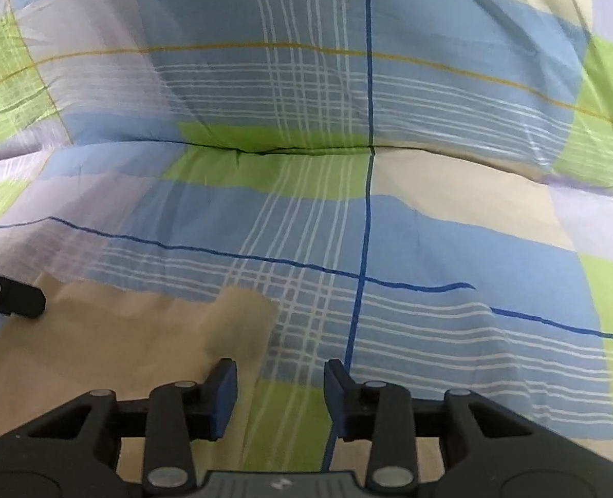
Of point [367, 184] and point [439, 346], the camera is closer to point [439, 346].
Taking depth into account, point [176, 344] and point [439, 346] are 134 mm apart.
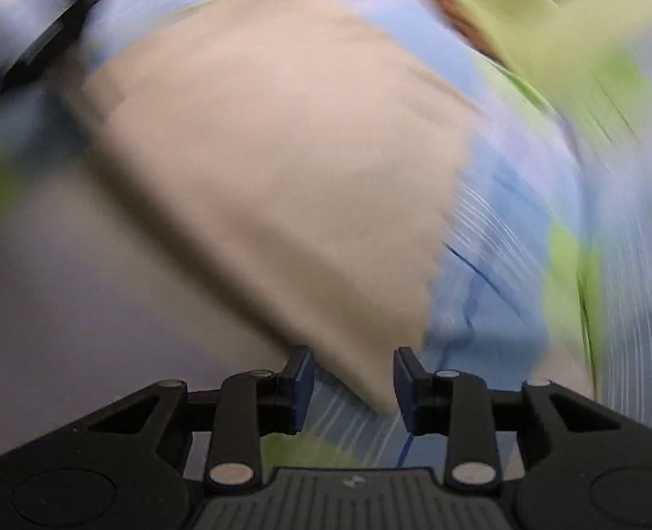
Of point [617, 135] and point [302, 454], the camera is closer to point [302, 454].
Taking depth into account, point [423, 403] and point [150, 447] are 60 mm apart.
